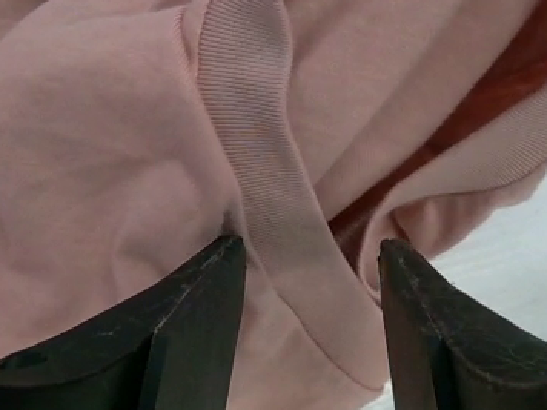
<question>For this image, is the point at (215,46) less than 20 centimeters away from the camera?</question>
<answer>yes</answer>
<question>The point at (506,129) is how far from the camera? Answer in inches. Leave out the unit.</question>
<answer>5.6</answer>
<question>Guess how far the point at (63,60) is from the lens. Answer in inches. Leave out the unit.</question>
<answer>5.5</answer>
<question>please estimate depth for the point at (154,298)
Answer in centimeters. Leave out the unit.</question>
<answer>10.4</answer>
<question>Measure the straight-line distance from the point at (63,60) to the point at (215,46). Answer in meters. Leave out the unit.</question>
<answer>0.037</answer>
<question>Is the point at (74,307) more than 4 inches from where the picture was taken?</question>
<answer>yes</answer>
